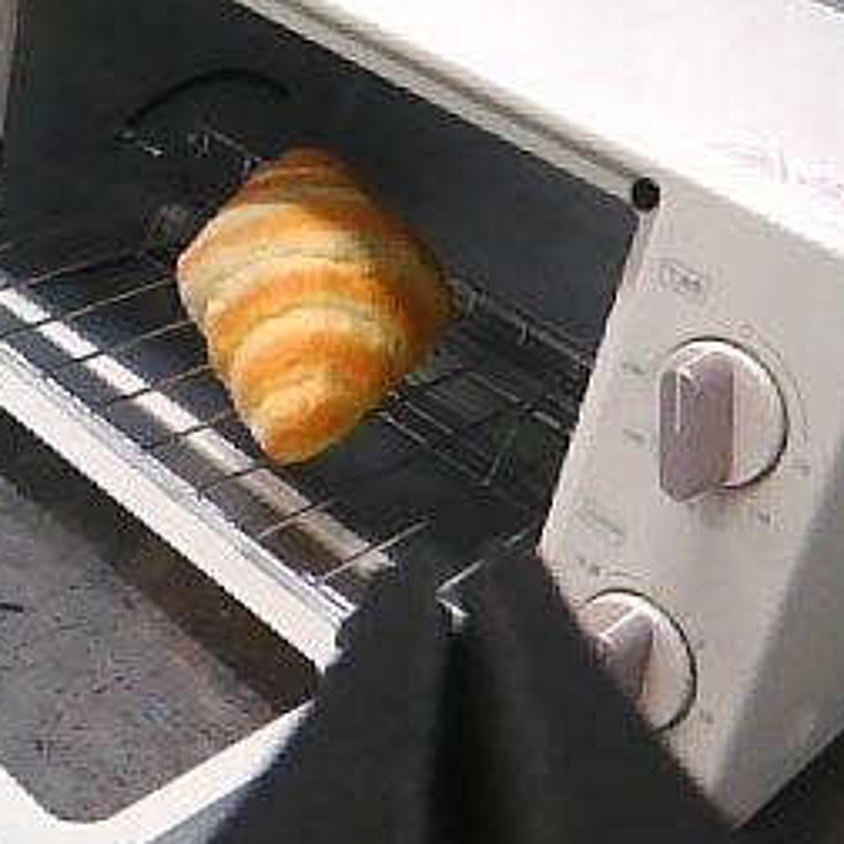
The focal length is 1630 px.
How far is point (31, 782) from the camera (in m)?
0.435
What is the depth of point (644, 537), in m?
0.410
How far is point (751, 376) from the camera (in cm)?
37.9
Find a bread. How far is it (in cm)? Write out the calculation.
Position in the image: (316, 299)
Edges: (225, 379), (388, 216)
Size in pixels = √((388 - 225)² + (379 - 216)²) = 231 px
Physical size ≈ 7.3 cm
Depth = focal length · physical size / size in pixels = 1630 · 7.3 / 231 = 51.5 cm
